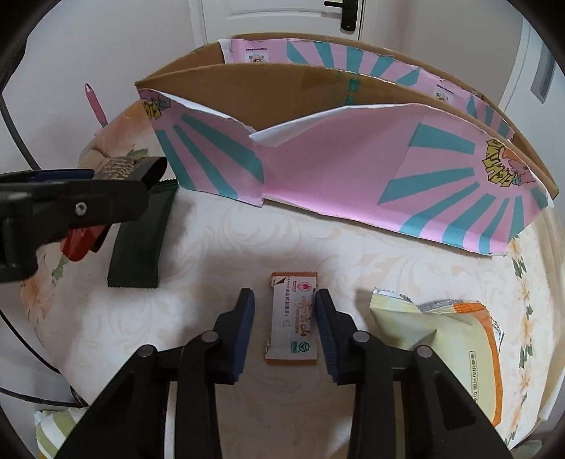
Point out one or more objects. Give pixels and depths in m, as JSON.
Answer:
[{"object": "dark green packet", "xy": [141, 237], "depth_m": 0.142}, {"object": "box", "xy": [353, 170], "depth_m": 0.112}]

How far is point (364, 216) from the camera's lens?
14.2 cm

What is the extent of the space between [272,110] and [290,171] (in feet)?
0.132

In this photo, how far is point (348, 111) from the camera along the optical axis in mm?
70

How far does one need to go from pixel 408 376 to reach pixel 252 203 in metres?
0.146

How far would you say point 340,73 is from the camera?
70mm

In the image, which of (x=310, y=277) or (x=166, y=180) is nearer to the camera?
(x=310, y=277)

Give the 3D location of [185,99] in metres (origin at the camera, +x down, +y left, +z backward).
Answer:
(-0.077, 0.053, -0.091)

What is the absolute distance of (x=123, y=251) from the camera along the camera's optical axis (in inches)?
5.36

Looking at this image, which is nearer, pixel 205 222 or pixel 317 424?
pixel 317 424

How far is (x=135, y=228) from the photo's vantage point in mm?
146

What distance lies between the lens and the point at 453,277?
0.425 feet

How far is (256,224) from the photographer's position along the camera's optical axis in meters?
0.153

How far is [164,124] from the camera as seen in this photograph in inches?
4.38

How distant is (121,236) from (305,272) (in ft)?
0.491

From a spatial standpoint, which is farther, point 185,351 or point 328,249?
point 328,249

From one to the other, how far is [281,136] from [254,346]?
0.363 feet

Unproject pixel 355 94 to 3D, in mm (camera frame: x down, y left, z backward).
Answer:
(-64, -32, -75)
